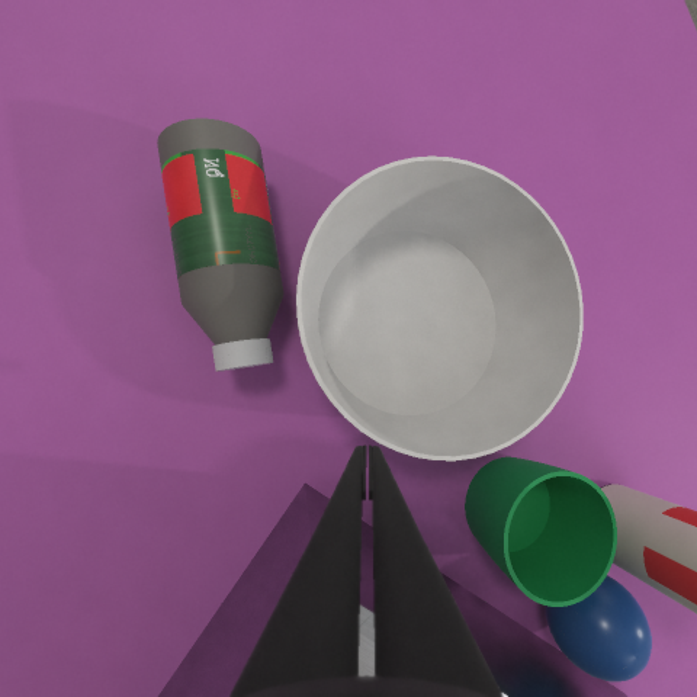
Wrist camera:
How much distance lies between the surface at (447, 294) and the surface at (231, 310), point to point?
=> around 5.6 inches
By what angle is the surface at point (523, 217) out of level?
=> around 87 deg
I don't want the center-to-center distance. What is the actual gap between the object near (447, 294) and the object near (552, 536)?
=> around 1.3 inches
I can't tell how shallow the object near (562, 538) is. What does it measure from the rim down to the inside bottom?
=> around 1.9 inches
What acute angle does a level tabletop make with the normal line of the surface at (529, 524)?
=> around 90 deg
